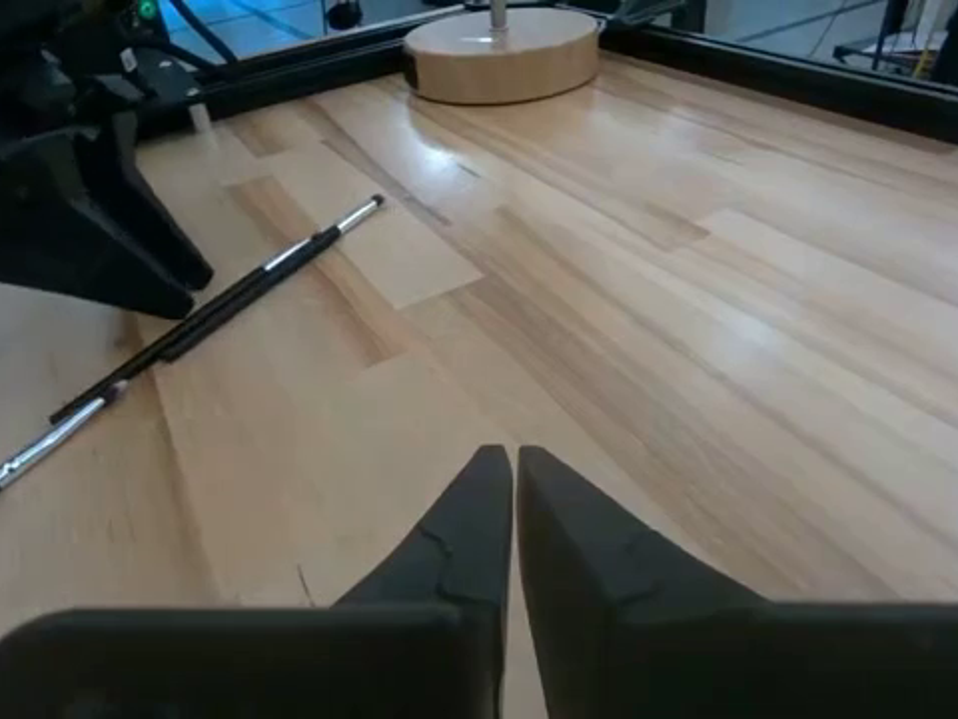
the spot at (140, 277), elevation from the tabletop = 2.9 cm.
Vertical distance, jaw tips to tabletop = 6.0 cm.
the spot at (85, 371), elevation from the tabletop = 0.0 cm.
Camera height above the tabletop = 14.5 cm.
